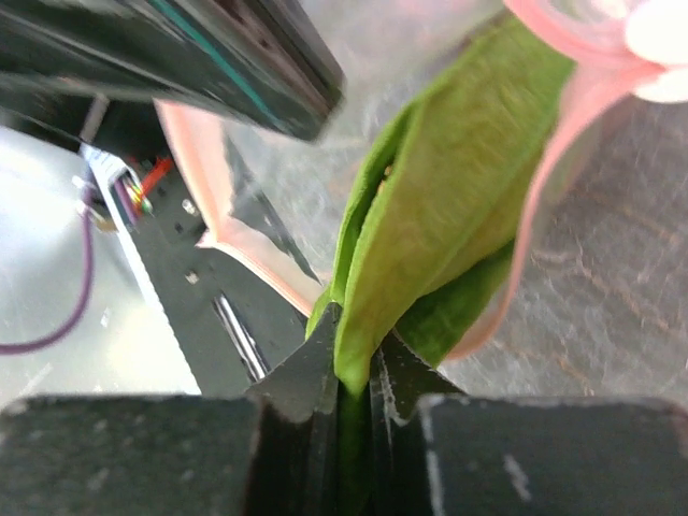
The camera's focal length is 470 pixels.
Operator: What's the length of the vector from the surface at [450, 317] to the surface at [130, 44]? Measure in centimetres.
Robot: 10.3
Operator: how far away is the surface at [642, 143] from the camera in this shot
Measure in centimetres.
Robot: 24.0
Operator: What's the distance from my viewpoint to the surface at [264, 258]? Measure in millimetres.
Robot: 328
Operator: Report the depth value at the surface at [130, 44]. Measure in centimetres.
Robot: 8.2
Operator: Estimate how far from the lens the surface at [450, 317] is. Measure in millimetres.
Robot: 135
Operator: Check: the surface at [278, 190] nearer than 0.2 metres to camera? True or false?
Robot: false
